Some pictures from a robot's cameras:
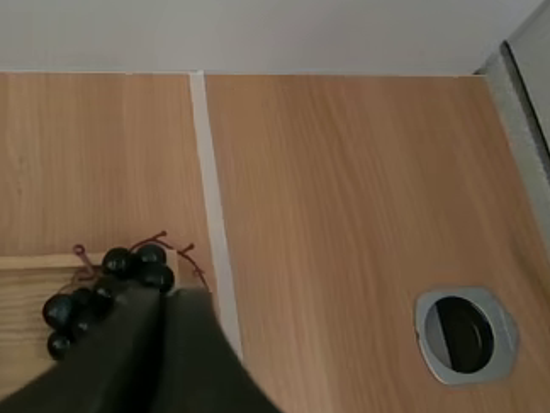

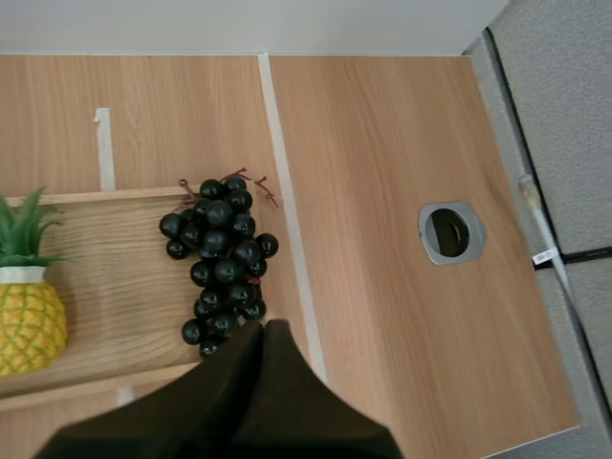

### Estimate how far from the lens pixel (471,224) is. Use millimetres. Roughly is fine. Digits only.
421

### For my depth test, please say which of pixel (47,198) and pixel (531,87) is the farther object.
pixel (531,87)

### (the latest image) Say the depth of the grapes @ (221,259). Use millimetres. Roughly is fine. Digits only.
295

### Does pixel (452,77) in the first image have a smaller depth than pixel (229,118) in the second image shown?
no

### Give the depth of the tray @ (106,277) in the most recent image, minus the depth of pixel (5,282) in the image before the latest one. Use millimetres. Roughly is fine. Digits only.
-105

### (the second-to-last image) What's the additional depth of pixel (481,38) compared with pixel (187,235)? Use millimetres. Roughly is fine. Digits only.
81

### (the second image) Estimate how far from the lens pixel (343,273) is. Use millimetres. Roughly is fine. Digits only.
371

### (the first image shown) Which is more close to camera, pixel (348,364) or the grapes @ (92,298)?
grapes @ (92,298)

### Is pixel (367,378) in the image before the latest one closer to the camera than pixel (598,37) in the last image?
no

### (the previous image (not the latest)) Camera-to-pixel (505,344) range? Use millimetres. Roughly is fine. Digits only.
511

